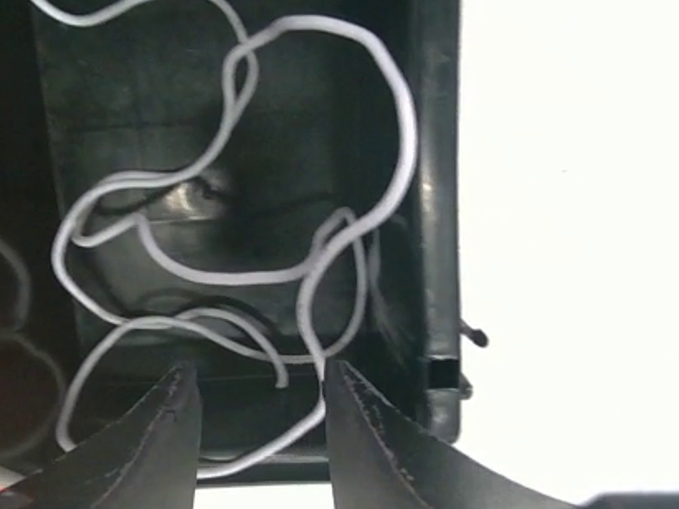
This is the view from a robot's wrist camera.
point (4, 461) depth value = 5.9 in.
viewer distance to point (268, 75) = 7.8 in.
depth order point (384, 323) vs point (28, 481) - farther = Point (384, 323).
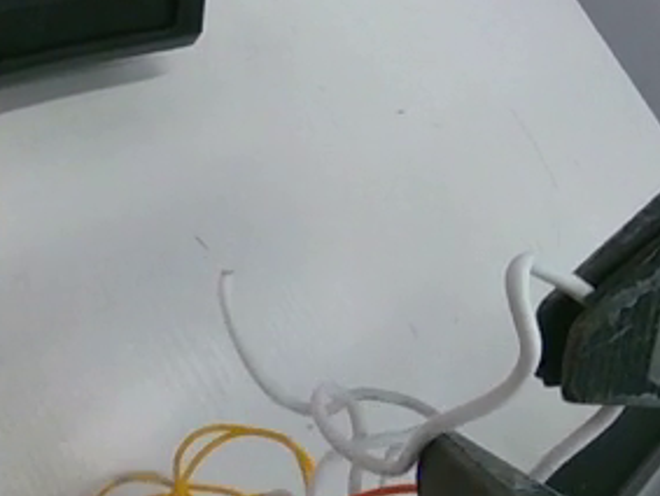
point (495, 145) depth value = 20.1 in.
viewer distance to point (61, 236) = 12.8 in.
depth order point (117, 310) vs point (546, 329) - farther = Point (117, 310).
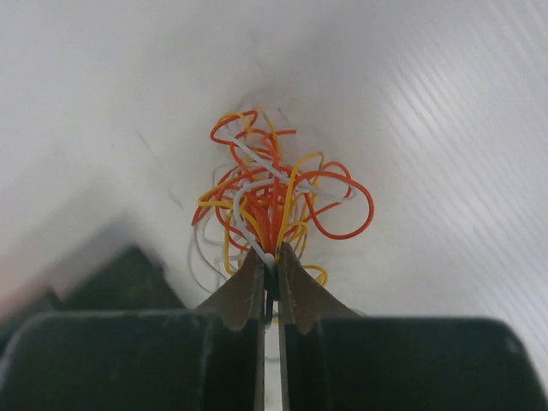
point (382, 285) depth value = 8.1 in.
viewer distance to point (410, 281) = 7.9 in.
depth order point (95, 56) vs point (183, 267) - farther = Point (183, 267).
